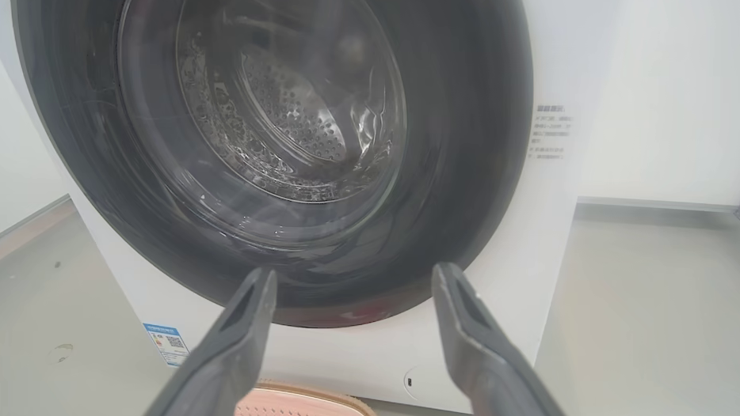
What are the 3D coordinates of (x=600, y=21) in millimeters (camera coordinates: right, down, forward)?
(158, -128, 285)

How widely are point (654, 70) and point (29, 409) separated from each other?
1.36 metres

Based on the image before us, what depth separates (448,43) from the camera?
288 mm

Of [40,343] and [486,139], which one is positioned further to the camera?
[40,343]

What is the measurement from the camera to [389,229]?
1.294ft

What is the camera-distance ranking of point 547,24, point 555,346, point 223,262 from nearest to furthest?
point 547,24 → point 223,262 → point 555,346

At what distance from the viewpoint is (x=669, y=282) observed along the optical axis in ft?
2.57

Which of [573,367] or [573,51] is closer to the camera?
[573,51]

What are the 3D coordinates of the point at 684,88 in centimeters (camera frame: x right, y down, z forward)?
(63.1, -24.1, 82.2)

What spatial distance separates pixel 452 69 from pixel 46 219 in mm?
1418

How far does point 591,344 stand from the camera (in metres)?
0.66

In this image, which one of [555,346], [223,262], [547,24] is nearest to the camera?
[547,24]

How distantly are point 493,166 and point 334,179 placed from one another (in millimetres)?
204

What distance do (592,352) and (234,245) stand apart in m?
0.60

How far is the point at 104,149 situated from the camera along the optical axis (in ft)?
1.28

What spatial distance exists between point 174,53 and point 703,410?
82.5cm

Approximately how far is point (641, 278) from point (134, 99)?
917 mm

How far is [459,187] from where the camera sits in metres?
0.34

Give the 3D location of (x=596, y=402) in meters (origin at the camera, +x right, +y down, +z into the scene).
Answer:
(0.336, 0.289, 0.568)

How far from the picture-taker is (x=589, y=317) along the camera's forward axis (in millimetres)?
719

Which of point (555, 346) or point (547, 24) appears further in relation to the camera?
point (555, 346)

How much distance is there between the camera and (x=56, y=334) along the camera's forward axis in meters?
0.79

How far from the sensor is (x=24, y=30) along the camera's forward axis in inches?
12.88
